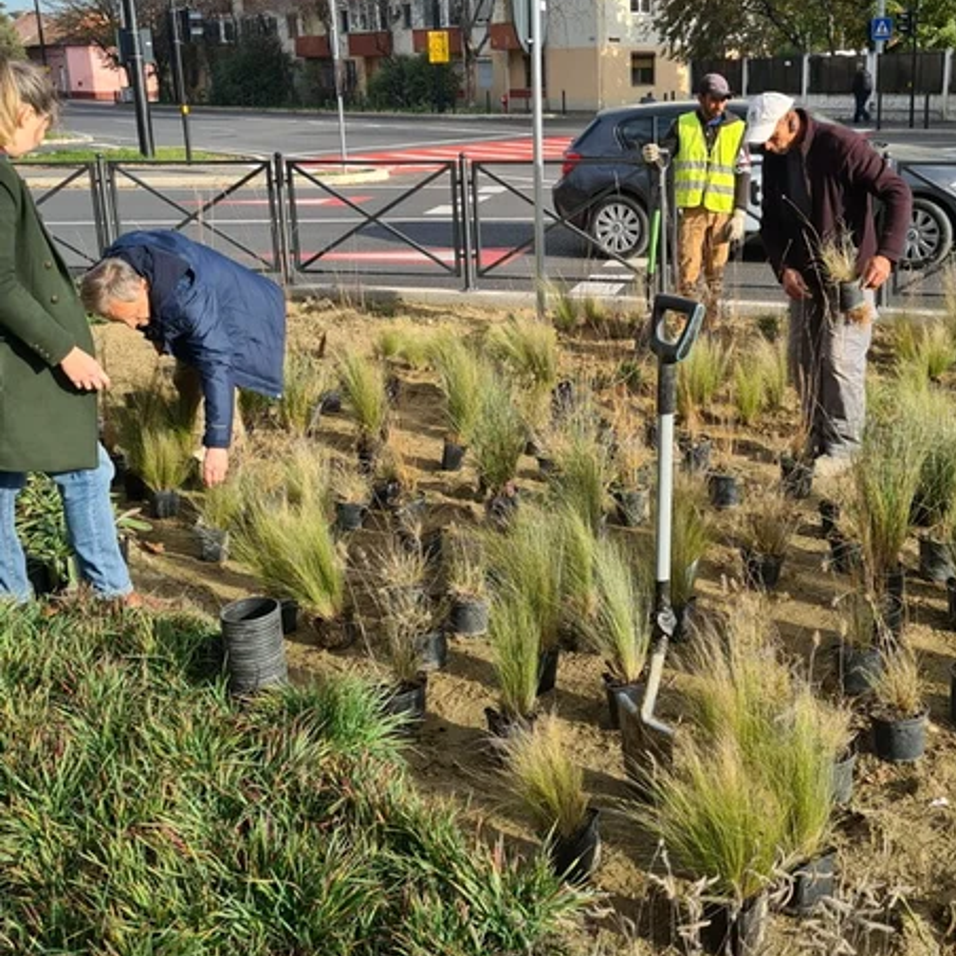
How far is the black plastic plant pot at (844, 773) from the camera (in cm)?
277.9
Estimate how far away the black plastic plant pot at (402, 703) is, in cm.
319.9
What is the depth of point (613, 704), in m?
3.204
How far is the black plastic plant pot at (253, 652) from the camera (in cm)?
308.4
